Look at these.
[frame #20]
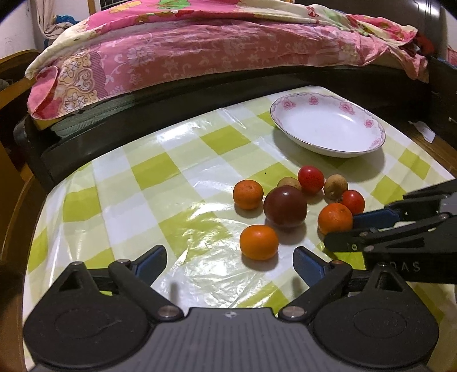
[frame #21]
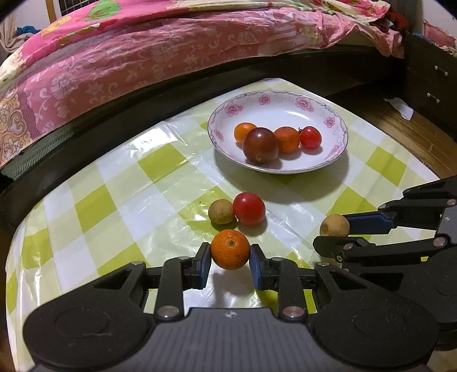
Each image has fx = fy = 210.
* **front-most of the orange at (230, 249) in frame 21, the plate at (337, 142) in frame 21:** The orange
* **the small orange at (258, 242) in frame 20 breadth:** 34 millimeters
